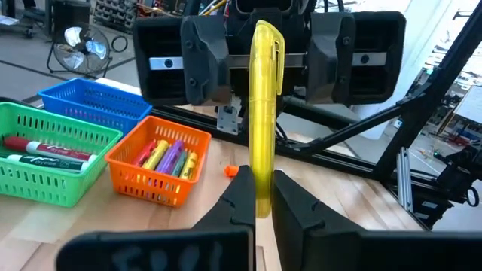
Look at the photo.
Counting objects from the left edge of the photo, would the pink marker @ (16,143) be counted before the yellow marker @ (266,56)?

yes

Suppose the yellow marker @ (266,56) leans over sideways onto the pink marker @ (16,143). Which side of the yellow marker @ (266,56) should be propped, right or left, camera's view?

left

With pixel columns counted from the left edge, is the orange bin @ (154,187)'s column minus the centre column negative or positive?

negative

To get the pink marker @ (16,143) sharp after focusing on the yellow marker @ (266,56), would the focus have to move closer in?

no

